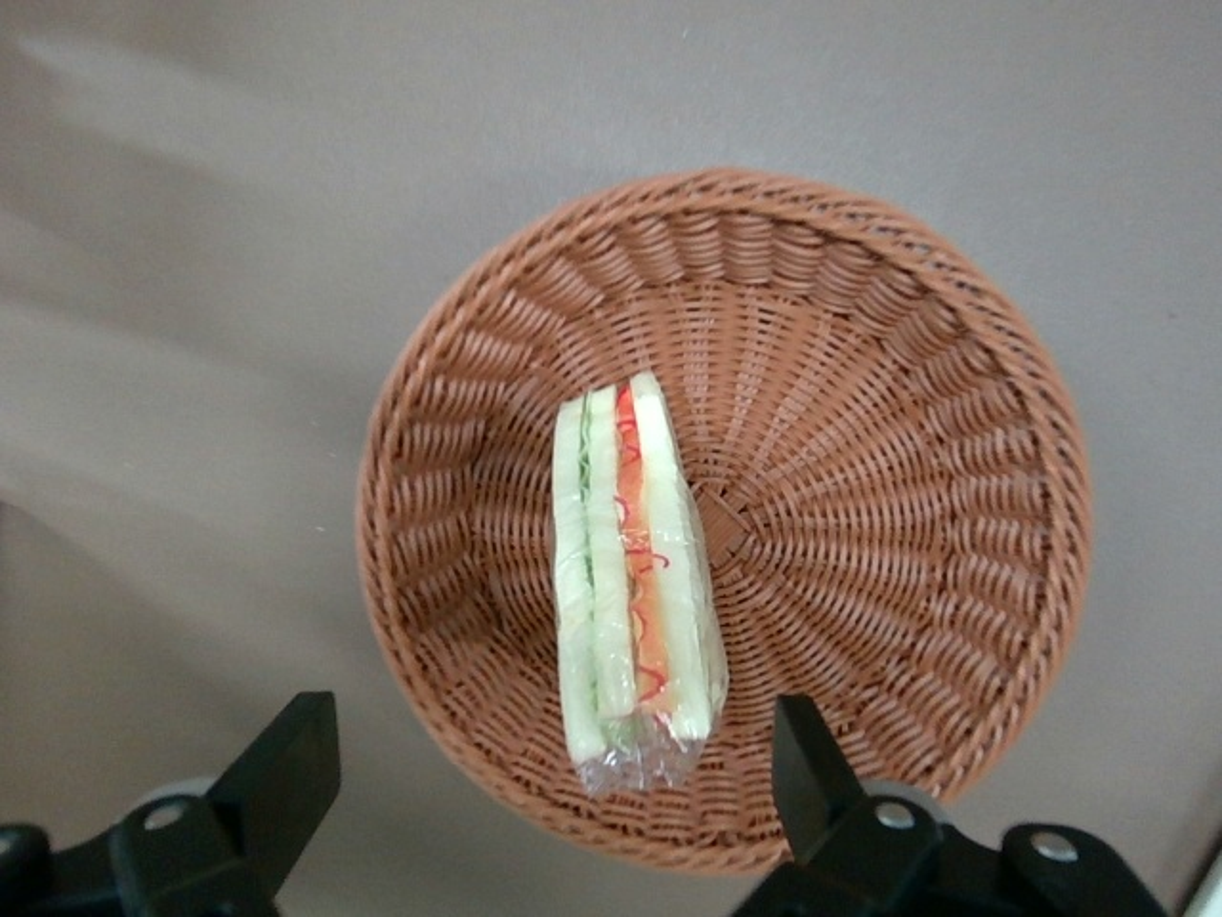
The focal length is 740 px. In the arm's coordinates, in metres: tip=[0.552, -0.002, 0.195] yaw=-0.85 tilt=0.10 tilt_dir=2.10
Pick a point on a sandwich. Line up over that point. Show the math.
Sandwich: at (634, 581)
Going straight down, the gripper lands at: (607, 575)
Offset right in the image ≈ 0.010 m
Offset up in the image ≈ -0.002 m
Image right, in the arm's axes = (cos(yaw), sin(yaw)) = (cos(-0.85), sin(-0.85)) = (0.660, -0.751)
Image up, in the arm's axes = (-sin(yaw), cos(yaw)) = (0.751, 0.660)
Move = offset right * image right + offset up * image up = 0.010 * (0.660, -0.751) + (-0.002) * (0.751, 0.660) = (0.005, -0.009) m
Target = tip + move = (0.552, -0.002) + (0.005, -0.009) = (0.557, -0.011) m
Length of the move = sqrt(0.005^2 + (-0.009)^2) = 0.010 m
Already lined up (within 0.02 m)? 0.010 < 0.02, so yes
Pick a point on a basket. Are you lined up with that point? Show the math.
Basket: at (915, 478)
Going straight down, the gripper lands at: (607, 575)
Offset right in the image ≈ 0.128 m
Offset up in the image ≈ 0.022 m
Image right, in the arm's axes = (cos(yaw), sin(yaw)) = (cos(-0.85), sin(-0.85)) = (0.660, -0.751)
Image up, in the arm's axes = (-sin(yaw), cos(yaw)) = (0.751, 0.660)
Move = offset right * image right + offset up * image up = 0.128 * (0.660, -0.751) + 0.022 * (0.751, 0.660) = (0.101, -0.082) m
Target = tip + move = (0.552, -0.002) + (0.101, -0.082) = (0.653, -0.084) m
Length of the move = sqrt(0.101^2 + (-0.082)^2) = 0.130 m
Lined up (within 0.02 m)? 0.130 >= 0.02, so no
